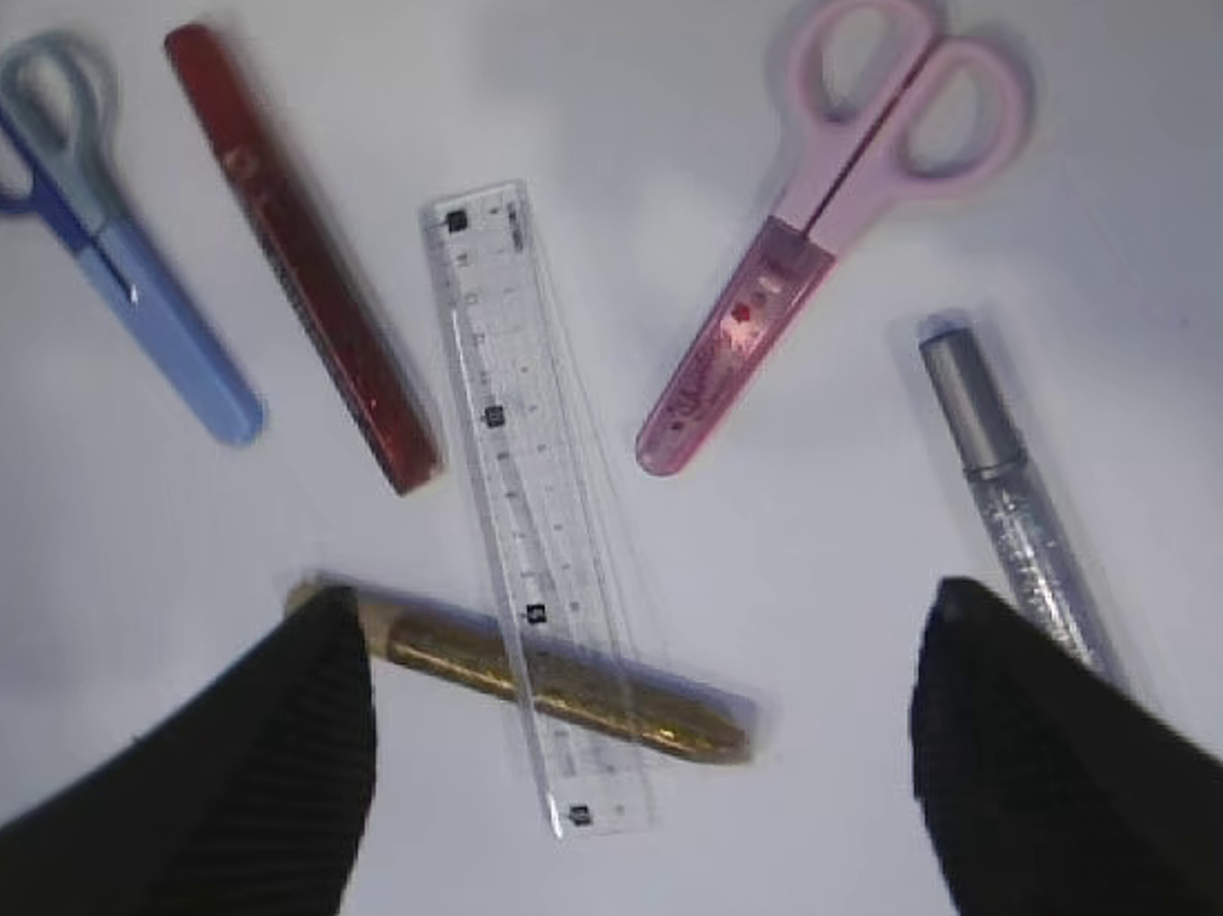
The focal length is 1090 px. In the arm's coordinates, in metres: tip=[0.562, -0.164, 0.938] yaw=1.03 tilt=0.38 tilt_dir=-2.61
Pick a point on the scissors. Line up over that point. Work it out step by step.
Scissors: at (857, 172)
Going straight down, the gripper lands at: (832, 351)
Error right in the picture ≈ 0.004 m
Error up in the picture ≈ 0.041 m
Picture right, in the arm's axes = (cos(yaw), sin(yaw)) = (cos(1.03), sin(1.03)) = (0.515, 0.857)
Picture up, in the arm's axes = (-sin(yaw), cos(yaw)) = (-0.857, 0.515)
Move = error right × picture right + error up × picture up = 0.004 × (0.515, 0.857) + 0.041 × (-0.857, 0.515) = (-0.033, 0.025) m
Goal = tip + move = (0.562, -0.164) + (-0.033, 0.025) = (0.529, -0.139) m
Distance to move = √((-0.033)² + 0.025²) = 0.041 m
Lined up to begin with (within 0.02 m)? 0.041 ≥ 0.02, so no
